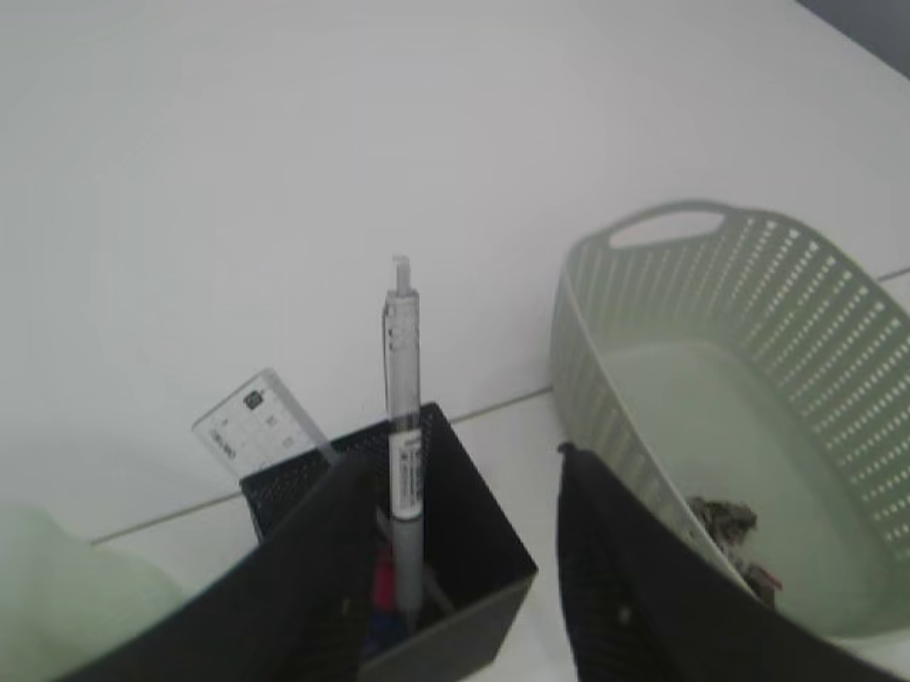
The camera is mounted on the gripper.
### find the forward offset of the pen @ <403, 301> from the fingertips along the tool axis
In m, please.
0.113 metres

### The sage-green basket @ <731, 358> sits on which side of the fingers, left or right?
Right

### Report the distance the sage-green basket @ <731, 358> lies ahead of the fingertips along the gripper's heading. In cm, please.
28.3 centimetres

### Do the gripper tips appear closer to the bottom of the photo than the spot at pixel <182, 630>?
No

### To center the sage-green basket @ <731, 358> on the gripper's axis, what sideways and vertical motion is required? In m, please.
Right by 0.160 metres, then down by 0.101 metres

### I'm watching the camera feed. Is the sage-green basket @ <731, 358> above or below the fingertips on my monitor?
Above

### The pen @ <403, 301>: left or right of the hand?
Left

